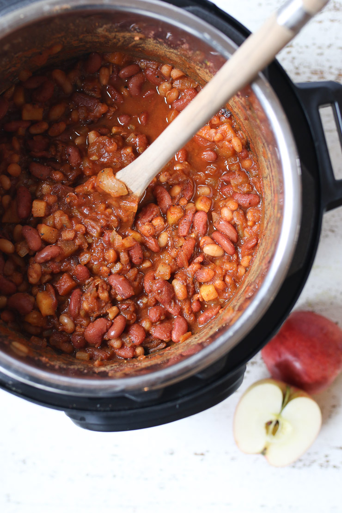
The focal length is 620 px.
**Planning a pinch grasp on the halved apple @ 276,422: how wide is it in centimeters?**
roughly 7.0 cm

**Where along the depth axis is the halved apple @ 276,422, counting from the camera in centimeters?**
roughly 52.1 cm

